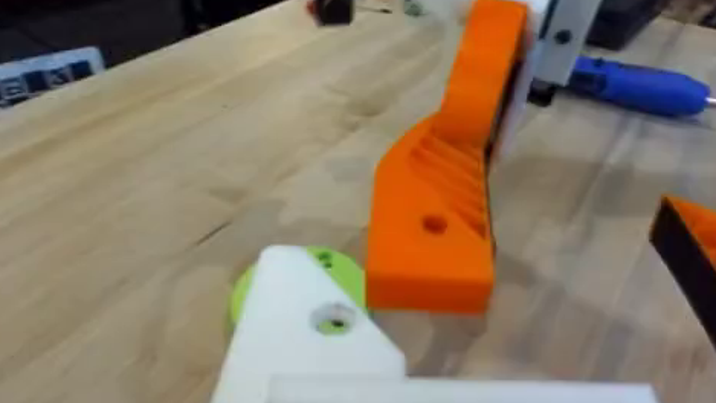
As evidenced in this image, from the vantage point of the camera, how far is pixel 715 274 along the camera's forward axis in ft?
0.421

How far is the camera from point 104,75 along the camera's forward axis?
2.158ft

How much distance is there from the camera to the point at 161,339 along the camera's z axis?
1.183 ft

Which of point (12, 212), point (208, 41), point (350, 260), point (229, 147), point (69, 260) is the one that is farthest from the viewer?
point (208, 41)

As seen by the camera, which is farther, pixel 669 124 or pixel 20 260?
pixel 669 124

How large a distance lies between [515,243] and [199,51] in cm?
48.6

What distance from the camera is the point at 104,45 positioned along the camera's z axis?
2.859 metres

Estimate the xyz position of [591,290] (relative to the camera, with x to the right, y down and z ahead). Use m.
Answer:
(0.166, 0.064, 0.386)

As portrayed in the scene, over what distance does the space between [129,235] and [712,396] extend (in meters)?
0.412

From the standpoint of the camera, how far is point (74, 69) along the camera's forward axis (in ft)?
4.888

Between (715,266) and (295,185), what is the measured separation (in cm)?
38.7

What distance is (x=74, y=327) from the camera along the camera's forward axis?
1.214ft

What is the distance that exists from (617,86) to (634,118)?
39mm

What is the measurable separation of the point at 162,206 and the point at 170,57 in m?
0.306

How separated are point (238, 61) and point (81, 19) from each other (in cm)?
293.1

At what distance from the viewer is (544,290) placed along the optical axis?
387mm

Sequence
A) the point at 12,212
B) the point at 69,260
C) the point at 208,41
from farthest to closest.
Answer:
the point at 208,41 > the point at 12,212 > the point at 69,260

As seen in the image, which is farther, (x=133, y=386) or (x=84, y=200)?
(x=84, y=200)

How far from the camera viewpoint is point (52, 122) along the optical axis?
0.576 m

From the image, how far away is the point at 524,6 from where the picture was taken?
0.186m

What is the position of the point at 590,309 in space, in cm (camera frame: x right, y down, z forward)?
(16.0, 7.4, 37.3)

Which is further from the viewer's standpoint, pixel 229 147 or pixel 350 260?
pixel 229 147

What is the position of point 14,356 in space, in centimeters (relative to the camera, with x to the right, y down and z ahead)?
(-20.5, 9.3, 35.4)
